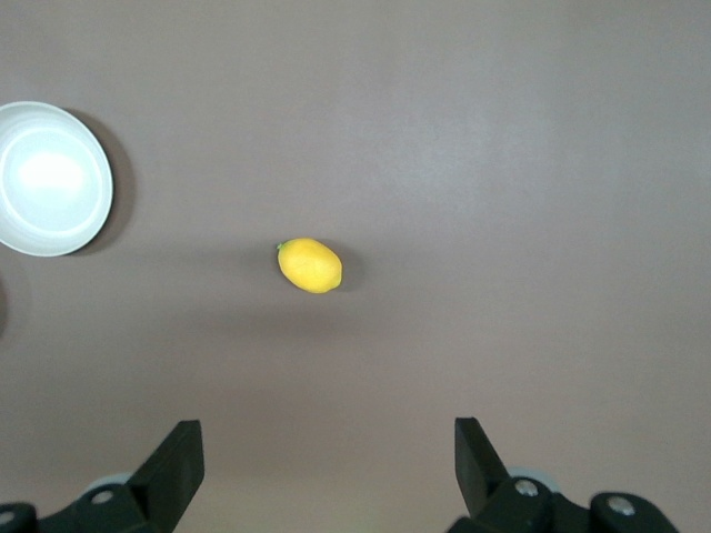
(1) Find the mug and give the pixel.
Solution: I can't spot any mug.
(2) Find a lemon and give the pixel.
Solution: 309,264
